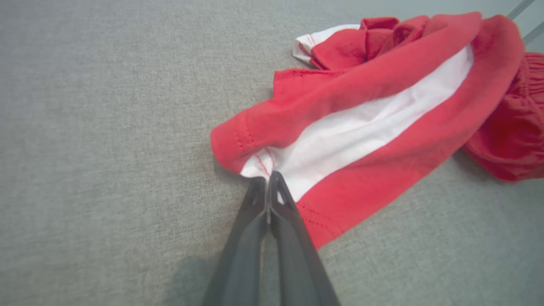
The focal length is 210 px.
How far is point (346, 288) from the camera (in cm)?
9.8
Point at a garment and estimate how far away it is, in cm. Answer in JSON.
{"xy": [361, 123], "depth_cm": 11.3}
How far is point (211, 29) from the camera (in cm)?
16.1
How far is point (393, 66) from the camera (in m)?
0.10
